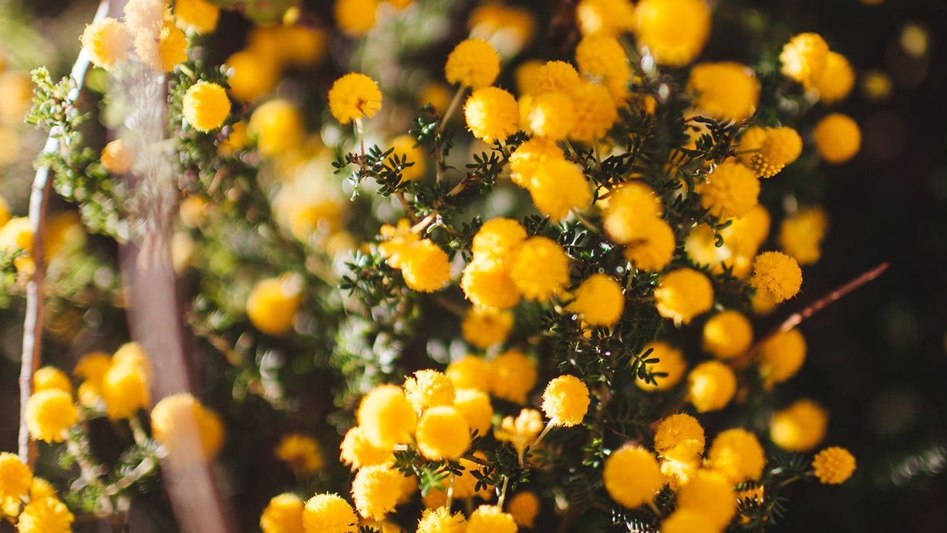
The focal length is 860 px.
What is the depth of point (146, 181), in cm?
16.7
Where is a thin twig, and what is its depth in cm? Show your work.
Location: (832, 297)
Endpoints: (780, 328), (887, 264)
Size in the image = √((887 − 780)² + (328 − 264)²) = 125 px
Actual size ≈ 2.5 cm
Distance = focal length × actual size ÷ size in the image = 860 × 2.5 ÷ 125 = 17.2 cm
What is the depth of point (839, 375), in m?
0.229
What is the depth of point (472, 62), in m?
0.153
